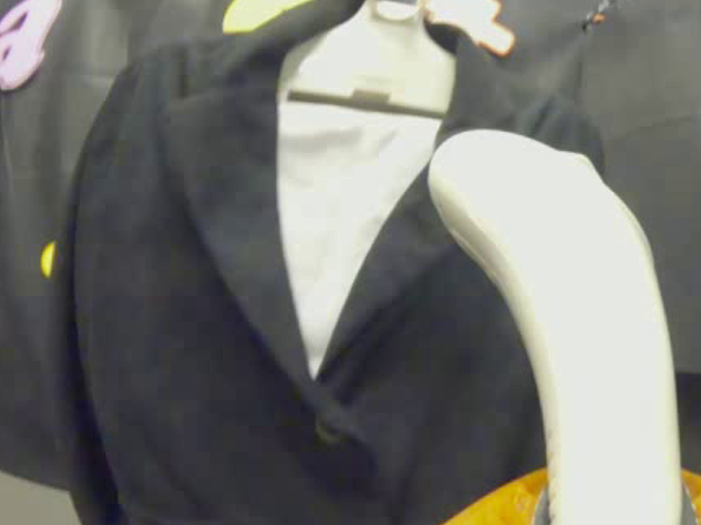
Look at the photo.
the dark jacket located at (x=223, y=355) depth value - 32 centimetres.
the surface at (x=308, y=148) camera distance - 34 centimetres.
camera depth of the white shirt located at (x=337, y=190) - 34 centimetres.
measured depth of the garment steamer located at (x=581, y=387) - 10 centimetres.
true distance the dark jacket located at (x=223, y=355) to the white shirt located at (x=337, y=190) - 14 centimetres.
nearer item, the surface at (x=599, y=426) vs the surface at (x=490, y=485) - The surface at (x=599, y=426).
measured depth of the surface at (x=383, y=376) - 32 centimetres.
